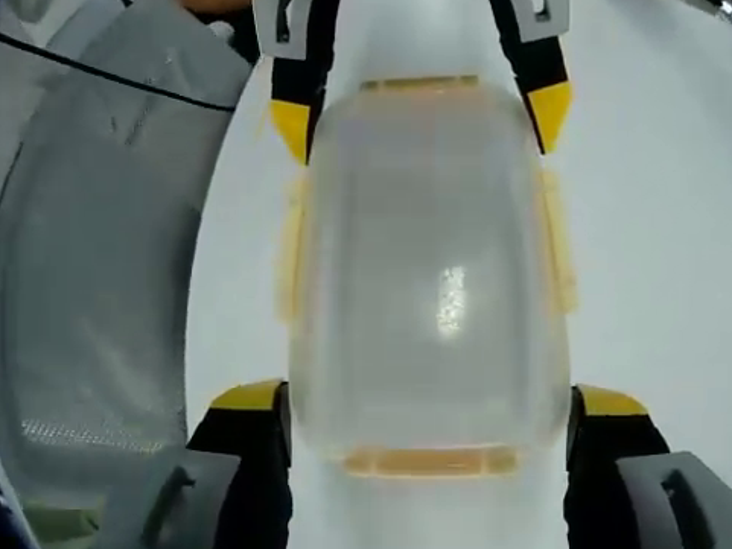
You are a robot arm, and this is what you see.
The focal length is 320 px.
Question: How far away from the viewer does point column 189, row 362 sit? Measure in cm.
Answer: That's 21.8 cm.

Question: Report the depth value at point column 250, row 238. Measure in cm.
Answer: That's 22.8 cm.

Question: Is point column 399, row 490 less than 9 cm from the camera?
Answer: Nope.

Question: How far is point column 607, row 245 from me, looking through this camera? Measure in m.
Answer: Roughly 0.165 m from the viewpoint.

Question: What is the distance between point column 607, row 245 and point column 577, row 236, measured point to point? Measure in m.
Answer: Somewhere around 0.023 m.

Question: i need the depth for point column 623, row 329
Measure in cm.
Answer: Estimated at 15.0 cm.

